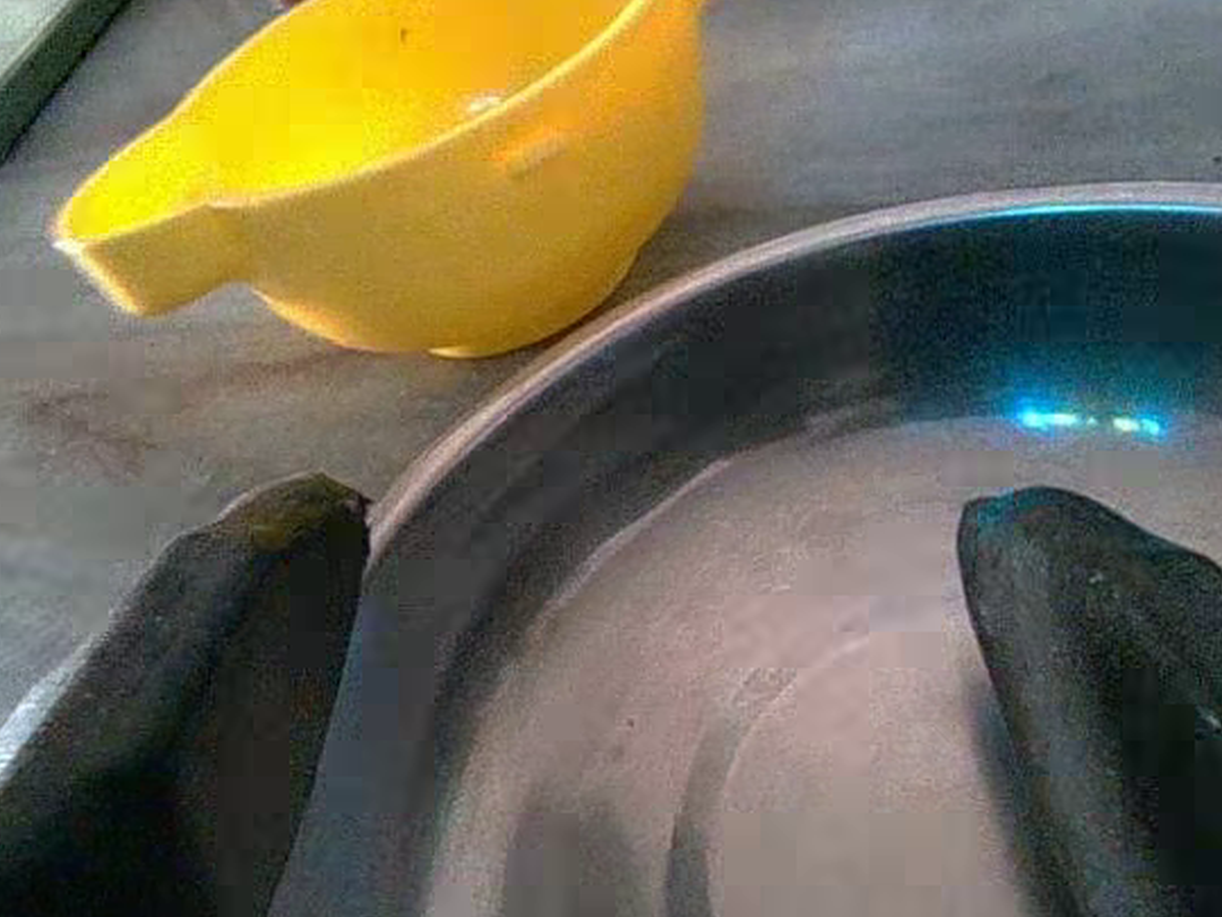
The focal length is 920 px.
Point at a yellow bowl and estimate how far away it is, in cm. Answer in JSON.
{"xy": [435, 159], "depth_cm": 12.8}
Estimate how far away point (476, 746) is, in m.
0.119
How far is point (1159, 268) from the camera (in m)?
0.109
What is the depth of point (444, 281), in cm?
14.7
